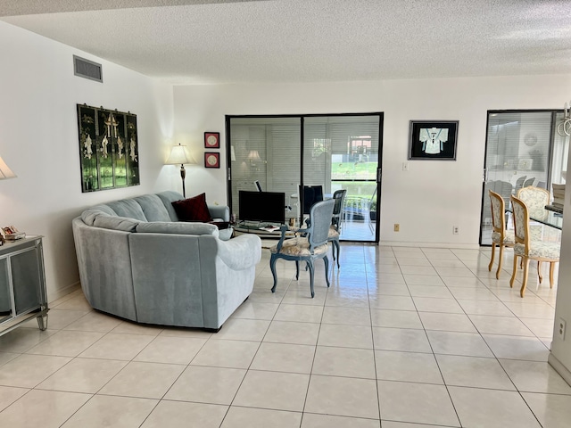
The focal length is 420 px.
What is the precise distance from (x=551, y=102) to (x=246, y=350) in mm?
5489

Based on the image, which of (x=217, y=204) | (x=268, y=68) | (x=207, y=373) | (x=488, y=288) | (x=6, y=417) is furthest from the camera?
(x=217, y=204)

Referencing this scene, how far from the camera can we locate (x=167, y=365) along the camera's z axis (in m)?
2.78

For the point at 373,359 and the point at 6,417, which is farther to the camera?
the point at 373,359

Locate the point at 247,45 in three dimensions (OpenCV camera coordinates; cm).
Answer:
(-38, -171, 423)

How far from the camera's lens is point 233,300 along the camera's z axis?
3506mm

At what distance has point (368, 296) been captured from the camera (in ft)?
13.5

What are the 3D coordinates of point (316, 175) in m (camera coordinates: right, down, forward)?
(0.49, -0.62, 6.69)

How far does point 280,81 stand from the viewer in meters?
6.27

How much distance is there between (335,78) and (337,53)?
1.55m

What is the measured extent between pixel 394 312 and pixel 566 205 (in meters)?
1.63

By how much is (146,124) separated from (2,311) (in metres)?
3.45

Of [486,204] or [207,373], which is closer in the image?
[207,373]

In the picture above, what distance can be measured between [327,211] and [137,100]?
314 cm

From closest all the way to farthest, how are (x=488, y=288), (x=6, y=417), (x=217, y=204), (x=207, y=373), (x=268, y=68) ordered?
(x=6, y=417)
(x=207, y=373)
(x=488, y=288)
(x=268, y=68)
(x=217, y=204)

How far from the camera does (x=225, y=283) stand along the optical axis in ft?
10.8

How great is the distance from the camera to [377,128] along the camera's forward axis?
6.36m

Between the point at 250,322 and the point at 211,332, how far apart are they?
34 centimetres

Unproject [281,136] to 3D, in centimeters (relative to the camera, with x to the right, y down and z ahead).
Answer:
(-6, -124, 670)

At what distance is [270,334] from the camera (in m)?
3.24

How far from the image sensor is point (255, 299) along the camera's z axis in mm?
4047

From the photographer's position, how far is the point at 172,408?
90.5 inches

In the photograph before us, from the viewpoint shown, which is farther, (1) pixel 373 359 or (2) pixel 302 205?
(2) pixel 302 205
